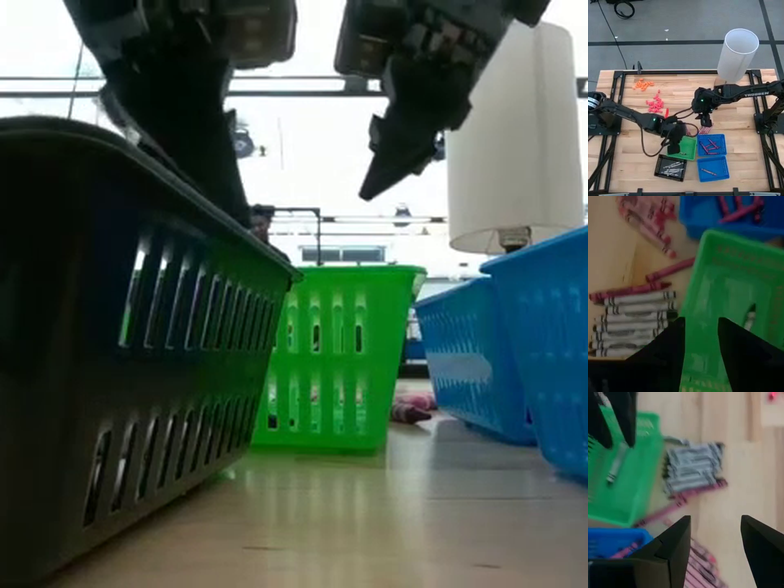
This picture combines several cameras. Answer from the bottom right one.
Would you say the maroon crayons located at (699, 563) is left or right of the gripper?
left
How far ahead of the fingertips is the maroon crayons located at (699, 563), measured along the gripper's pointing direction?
0.095 m
